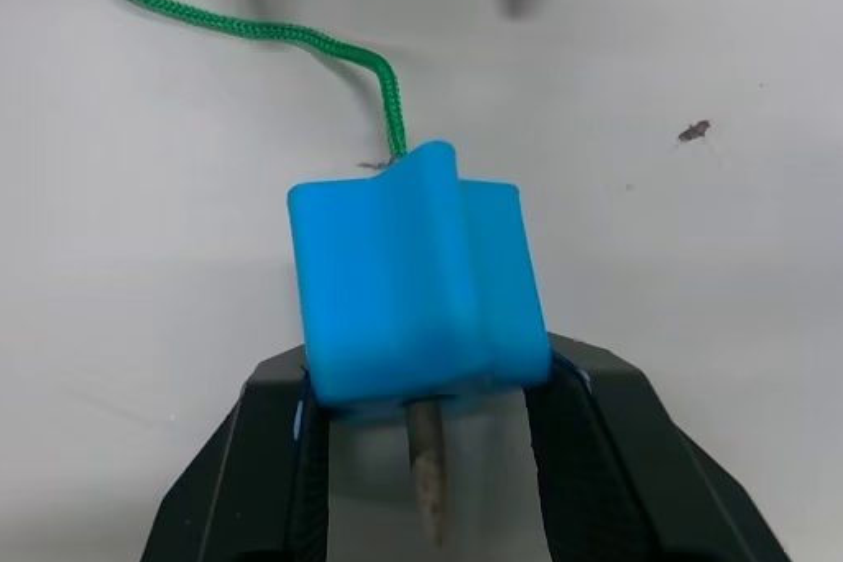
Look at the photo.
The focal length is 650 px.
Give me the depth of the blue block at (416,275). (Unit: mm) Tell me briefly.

In this image, the depth of the blue block at (416,275) is roughly 76 mm.

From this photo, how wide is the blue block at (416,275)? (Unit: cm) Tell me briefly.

The physical width of the blue block at (416,275) comes out to 3.0 cm.

